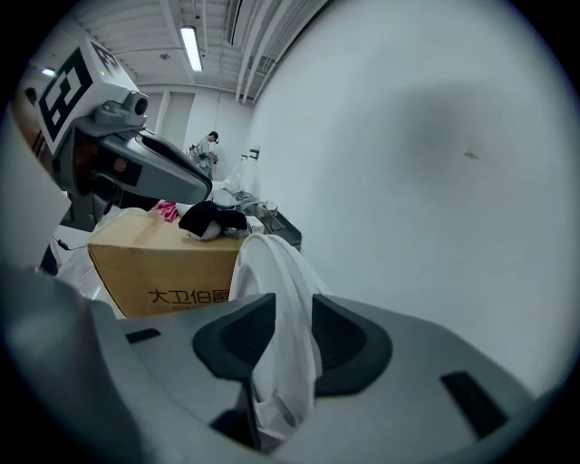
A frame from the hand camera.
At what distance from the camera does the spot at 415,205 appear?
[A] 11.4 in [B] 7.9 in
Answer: [B]
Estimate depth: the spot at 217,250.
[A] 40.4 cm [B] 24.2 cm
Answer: [A]
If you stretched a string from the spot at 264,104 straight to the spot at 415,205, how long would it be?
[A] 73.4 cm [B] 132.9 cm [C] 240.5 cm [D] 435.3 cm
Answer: [C]
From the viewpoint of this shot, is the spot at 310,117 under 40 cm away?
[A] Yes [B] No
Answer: [B]
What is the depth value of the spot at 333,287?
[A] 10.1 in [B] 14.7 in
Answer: [B]
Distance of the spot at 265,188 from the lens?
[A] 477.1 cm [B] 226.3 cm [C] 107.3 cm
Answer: [C]
